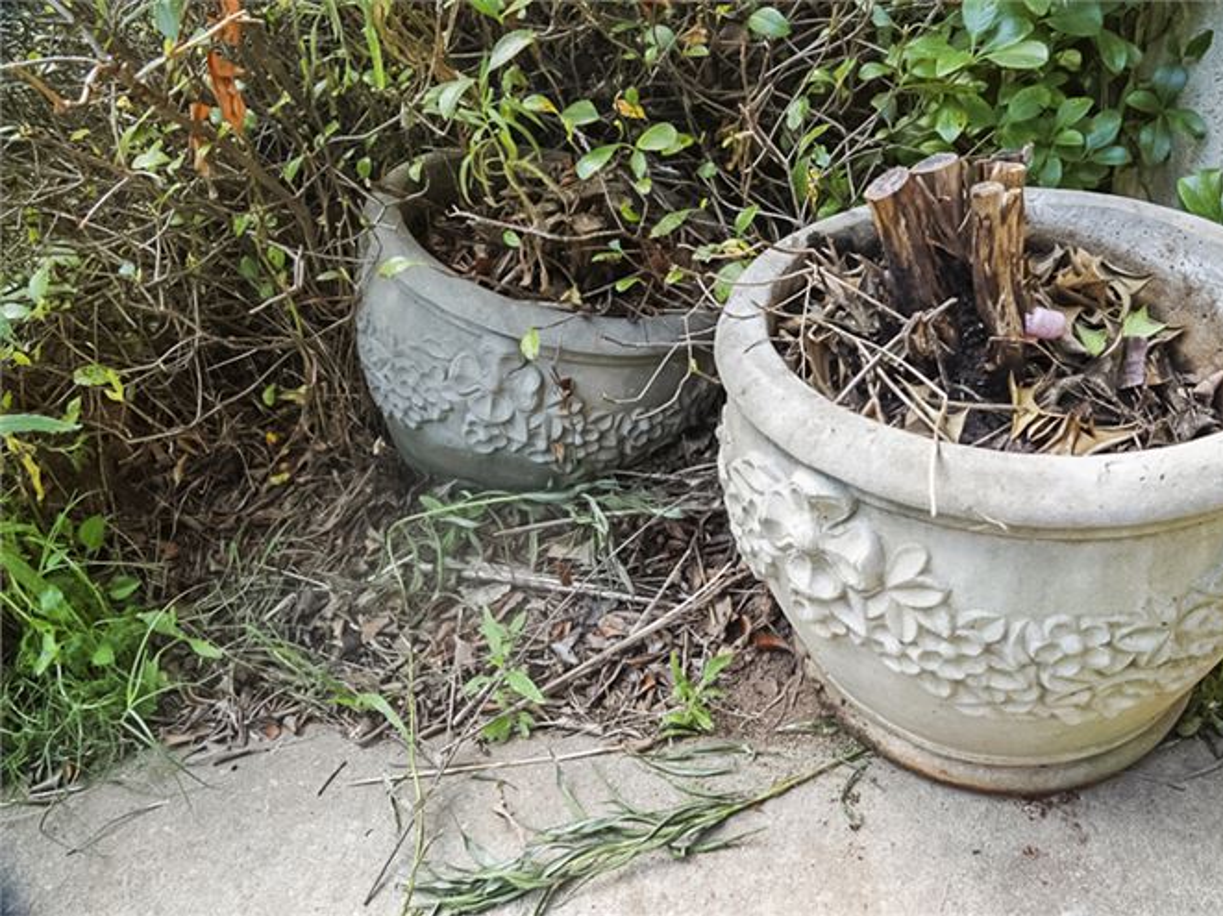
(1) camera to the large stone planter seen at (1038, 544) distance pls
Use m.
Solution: Around 1.08 metres.
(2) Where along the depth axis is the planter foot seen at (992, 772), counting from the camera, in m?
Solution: 1.29 metres from the camera.
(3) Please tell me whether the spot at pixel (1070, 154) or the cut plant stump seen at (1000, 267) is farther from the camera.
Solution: The spot at pixel (1070, 154) is further.
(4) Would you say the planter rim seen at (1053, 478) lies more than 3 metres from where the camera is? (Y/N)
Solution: N
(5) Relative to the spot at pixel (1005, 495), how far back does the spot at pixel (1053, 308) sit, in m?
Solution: Depth difference is 0.23 metres.
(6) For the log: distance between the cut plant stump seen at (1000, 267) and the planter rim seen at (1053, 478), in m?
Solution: About 0.22 metres.
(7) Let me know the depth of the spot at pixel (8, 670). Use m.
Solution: I'd estimate 1.44 metres.
